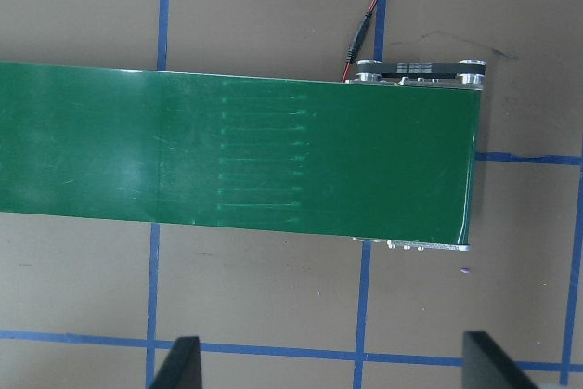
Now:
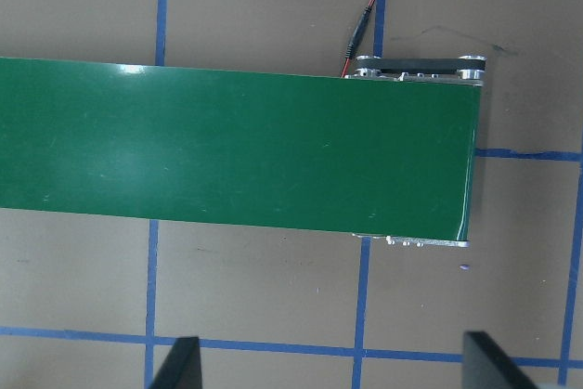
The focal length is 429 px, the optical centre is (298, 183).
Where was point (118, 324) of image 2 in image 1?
[119, 328]
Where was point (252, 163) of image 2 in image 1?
[253, 168]
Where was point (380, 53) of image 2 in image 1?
[380, 58]
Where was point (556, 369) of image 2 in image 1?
[557, 373]
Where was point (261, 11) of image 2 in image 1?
[262, 16]
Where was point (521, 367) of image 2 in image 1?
[521, 369]
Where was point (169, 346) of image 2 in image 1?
[169, 348]
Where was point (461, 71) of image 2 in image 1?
[461, 76]
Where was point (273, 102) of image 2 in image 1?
[274, 107]
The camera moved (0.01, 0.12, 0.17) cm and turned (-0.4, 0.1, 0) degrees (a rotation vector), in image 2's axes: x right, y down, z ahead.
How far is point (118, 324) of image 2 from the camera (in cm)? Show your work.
Same point in image 1: (119, 328)
Lens distortion: small
Without the rotation = (119, 328) rotated by (0.4, -0.1, 0) degrees = (119, 325)
Shift in x = 119 - 118 = 1 px, too small to triangulate
Depth ≈ 50.3 cm
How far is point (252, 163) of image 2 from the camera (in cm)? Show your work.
Same point in image 1: (253, 168)
Lens distortion: small
Without the rotation = (253, 168) rotated by (0.4, -0.1, 0) degrees = (252, 165)
Shift in y = 165 - 163 = 2 px, too small to triangulate
Depth ≈ 41.8 cm
